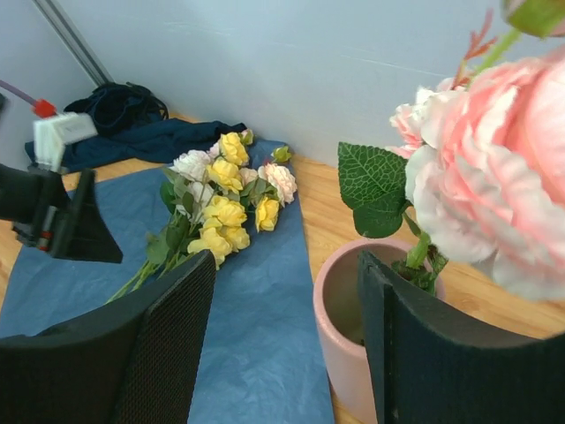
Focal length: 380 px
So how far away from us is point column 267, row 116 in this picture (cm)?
Around 66.5 cm.
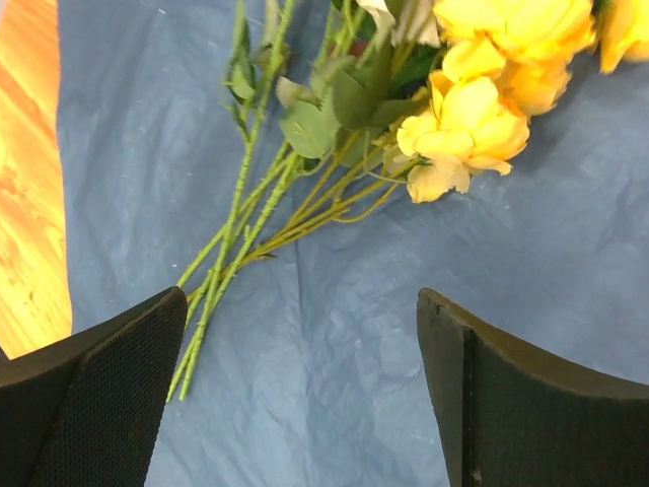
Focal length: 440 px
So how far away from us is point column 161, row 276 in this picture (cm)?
Around 38.4 cm.
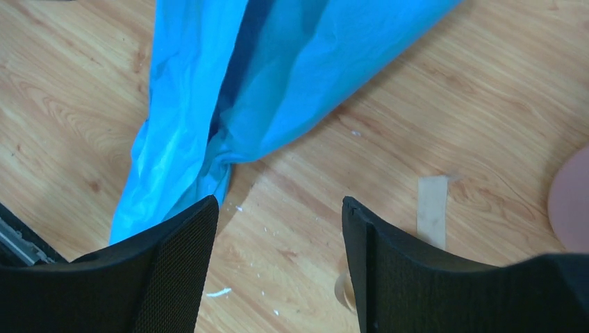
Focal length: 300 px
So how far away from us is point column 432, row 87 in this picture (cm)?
Around 28.0 cm.
